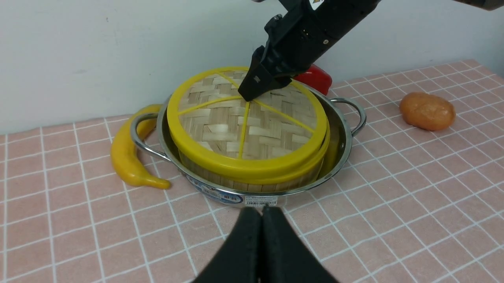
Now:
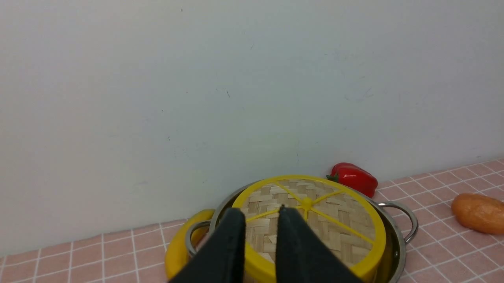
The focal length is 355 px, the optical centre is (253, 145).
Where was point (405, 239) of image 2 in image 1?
[352, 132]
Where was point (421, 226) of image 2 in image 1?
[369, 123]
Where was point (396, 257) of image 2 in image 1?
[341, 148]
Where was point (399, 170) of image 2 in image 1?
[354, 70]
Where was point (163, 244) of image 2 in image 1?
[108, 138]
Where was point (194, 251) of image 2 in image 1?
[140, 141]
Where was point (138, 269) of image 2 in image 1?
[82, 161]
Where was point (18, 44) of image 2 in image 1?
out of view
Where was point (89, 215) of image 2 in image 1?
[22, 105]
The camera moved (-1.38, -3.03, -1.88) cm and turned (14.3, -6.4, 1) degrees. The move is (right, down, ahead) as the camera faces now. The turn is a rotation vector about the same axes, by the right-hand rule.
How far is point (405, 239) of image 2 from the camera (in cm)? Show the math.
Same point in image 1: (352, 132)
Lens distortion: small
Without the rotation = (352, 132) rotated by (-14.3, 6.4, -1) degrees = (400, 221)
Shift in y = 221 - 239 = -18 px
Pixels from centre = 221 - 145 = 76 px
Depth = (focal length · move down - pixels from centre · move ahead) / shift = (355 · (-3.03) - 76 · (-1.88)) / (-18) = (-1075.65 - (-142.88)) / (-18) = -932.77 / (-18) = 51.8 cm
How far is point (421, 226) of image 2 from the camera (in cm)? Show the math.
Same point in image 1: (369, 123)
Lens distortion: small
Without the rotation = (369, 123) rotated by (-14.3, 6.4, -1) degrees = (418, 211)
Shift in y = 211 - 226 = -15 px
Pixels from centre = 211 - 145 = 66 px
Depth = (focal length · move down - pixels from centre · move ahead) / shift = (355 · (-3.03) - 66 · (-1.88)) / (-15) = (-1075.65 - (-124.08)) / (-15) = -951.57 / (-15) = 63.4 cm
